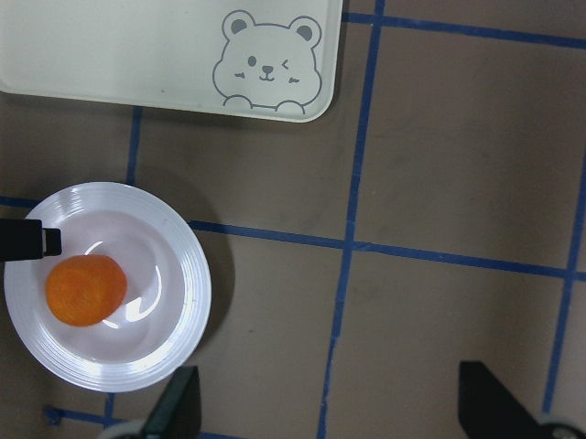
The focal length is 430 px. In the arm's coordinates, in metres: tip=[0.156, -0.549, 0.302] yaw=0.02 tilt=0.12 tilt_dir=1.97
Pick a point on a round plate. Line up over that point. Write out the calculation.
Round plate: pixel (135, 347)
Going straight down, the gripper lands at: (319, 271)
Offset right in the picture ≈ -0.206 m
Offset up in the picture ≈ -0.080 m
Picture right, in the arm's axes = (cos(yaw), sin(yaw)) = (cos(0.02), sin(0.02)) = (1.000, 0.020)
Picture up, in the arm's axes = (-sin(yaw), cos(yaw)) = (-0.020, 1.000)
Move = offset right × picture right + offset up × picture up = -0.206 × (1.000, 0.020) + (-0.080) × (-0.020, 1.000) = (-0.204, -0.084) m
New position = tip + move = (0.156, -0.549) + (-0.204, -0.084) = (-0.048, -0.633) m
Distance to move = √((-0.204)² + (-0.084)²) = 0.221 m
Lined up to begin with (within 0.02 m)? 0.221 ≥ 0.02, so no
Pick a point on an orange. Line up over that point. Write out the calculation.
Orange: pixel (86, 285)
Going straight down, the gripper lands at: (319, 271)
Offset right in the picture ≈ -0.225 m
Offset up in the picture ≈ -0.001 m
Picture right, in the arm's axes = (cos(yaw), sin(yaw)) = (cos(0.02), sin(0.02)) = (1.000, 0.020)
Picture up, in the arm's axes = (-sin(yaw), cos(yaw)) = (-0.020, 1.000)
Move = offset right × picture right + offset up × picture up = -0.225 × (1.000, 0.020) + (-0.001) × (-0.020, 1.000) = (-0.225, -0.006) m
New position = tip + move = (0.156, -0.549) + (-0.225, -0.006) = (-0.069, -0.555) m
Distance to move = √((-0.225)² + (-0.006)²) = 0.225 m
Lined up to begin with (within 0.02 m)? 0.225 ≥ 0.02, so no
